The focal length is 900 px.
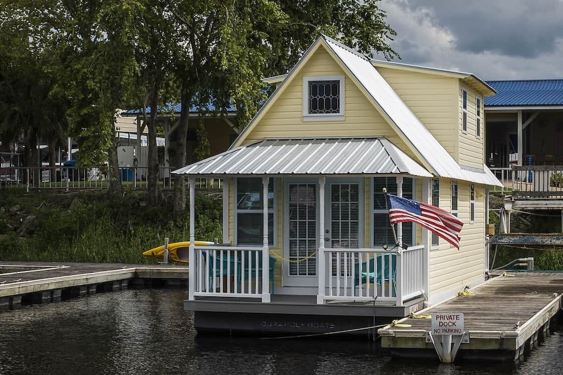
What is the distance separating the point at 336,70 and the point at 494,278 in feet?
32.3

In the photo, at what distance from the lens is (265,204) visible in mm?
16625

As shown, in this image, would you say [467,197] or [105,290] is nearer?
[467,197]

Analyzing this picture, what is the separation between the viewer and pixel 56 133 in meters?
43.7

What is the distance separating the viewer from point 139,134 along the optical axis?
130 ft

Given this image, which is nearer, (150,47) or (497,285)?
(497,285)

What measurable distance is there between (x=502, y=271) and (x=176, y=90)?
1370 cm

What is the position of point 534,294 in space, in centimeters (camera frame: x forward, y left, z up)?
(2081, -584, -249)

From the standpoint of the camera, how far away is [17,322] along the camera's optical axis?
20.0m

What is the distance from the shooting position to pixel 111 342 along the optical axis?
56.6 ft

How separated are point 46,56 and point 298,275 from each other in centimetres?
2264

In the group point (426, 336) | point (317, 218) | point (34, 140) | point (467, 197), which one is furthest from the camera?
point (34, 140)

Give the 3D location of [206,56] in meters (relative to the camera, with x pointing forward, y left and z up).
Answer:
(31.45, 2.62, 4.58)

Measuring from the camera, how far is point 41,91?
139 feet

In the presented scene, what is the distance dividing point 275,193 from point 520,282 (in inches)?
358

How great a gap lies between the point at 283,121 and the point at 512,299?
634 cm

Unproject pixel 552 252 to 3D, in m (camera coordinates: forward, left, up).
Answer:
(29.12, -8.78, -2.11)

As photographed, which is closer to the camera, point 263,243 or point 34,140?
point 263,243

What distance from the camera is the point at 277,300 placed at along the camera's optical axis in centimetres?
1728

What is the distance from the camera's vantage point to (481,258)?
24.1 metres

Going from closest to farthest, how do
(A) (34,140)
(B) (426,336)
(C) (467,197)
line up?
(B) (426,336) → (C) (467,197) → (A) (34,140)

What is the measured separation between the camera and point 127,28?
27.8 meters

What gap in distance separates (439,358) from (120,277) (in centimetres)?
1449
